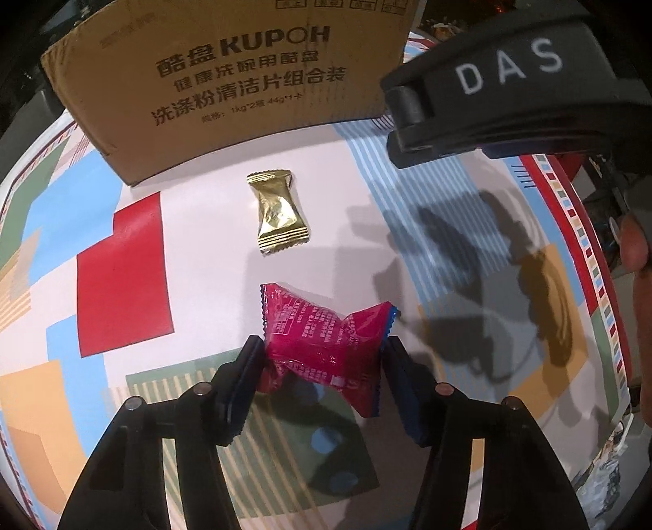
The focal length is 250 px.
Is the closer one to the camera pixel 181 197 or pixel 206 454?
pixel 206 454

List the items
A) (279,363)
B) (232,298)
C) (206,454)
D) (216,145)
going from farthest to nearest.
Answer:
(216,145)
(232,298)
(279,363)
(206,454)

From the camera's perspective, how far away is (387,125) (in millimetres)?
186

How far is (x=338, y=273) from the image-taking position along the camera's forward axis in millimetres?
141

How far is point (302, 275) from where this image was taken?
5.51 inches

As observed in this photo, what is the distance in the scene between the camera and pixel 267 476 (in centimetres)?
10.4

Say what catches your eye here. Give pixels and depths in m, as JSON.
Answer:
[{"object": "open KUPOH cardboard box", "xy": [245, 78], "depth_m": 0.113}, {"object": "red snack packet", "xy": [326, 338], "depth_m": 0.106}, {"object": "gold snack packet", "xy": [279, 212], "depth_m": 0.142}]

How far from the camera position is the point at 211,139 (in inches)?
5.99

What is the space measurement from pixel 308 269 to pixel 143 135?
148 mm

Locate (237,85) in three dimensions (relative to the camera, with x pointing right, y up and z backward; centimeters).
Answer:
(-5.3, 12.0, -11.6)

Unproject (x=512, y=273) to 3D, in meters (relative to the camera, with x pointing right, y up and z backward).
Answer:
(0.143, 0.002, -0.150)

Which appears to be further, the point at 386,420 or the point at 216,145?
the point at 216,145

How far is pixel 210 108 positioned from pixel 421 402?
0.19m

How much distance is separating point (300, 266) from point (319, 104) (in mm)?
124

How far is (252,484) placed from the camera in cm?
10.2

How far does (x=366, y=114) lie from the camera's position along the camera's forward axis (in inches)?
7.05

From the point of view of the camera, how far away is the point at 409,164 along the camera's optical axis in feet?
0.32

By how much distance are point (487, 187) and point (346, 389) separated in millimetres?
197
